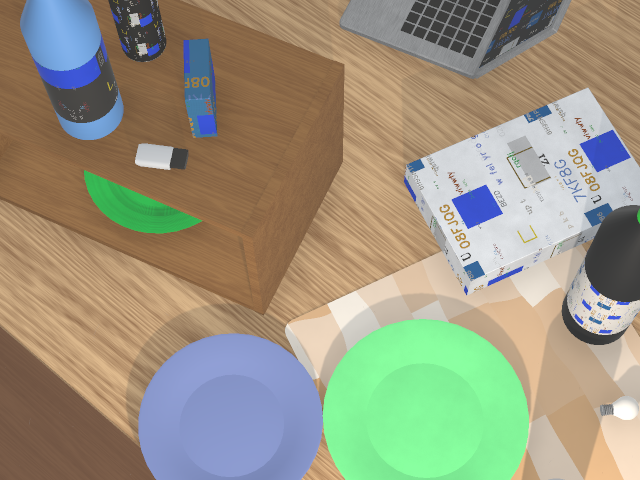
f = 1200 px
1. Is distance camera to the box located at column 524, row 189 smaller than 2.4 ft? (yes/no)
no
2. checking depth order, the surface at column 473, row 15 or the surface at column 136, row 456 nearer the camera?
surface at column 473, row 15
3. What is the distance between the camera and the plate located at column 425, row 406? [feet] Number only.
4.9
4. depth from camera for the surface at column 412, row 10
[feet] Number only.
5.7
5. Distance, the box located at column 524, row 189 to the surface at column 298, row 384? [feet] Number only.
1.3
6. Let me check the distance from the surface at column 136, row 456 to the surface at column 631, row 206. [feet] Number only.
4.0
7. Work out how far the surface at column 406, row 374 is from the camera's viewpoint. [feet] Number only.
5.0
